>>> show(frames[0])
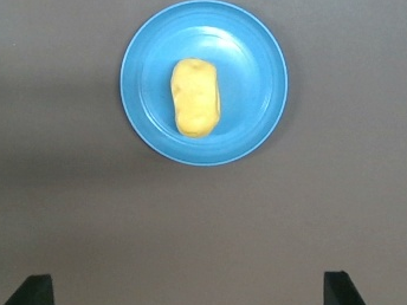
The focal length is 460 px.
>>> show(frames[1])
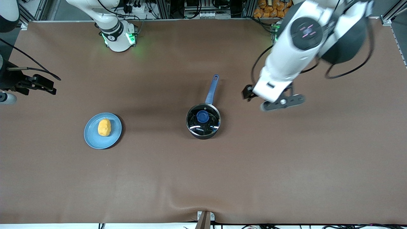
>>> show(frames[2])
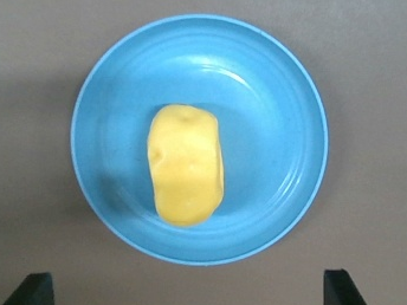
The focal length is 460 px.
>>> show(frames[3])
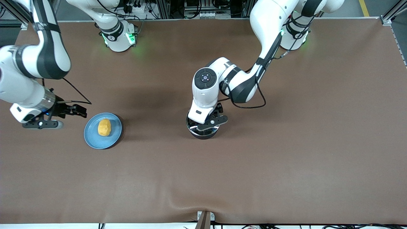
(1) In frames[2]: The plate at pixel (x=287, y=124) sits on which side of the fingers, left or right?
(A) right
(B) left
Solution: A
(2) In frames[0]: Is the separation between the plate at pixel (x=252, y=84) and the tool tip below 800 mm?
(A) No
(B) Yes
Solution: B
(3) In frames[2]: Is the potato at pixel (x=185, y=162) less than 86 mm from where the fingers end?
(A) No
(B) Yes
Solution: A
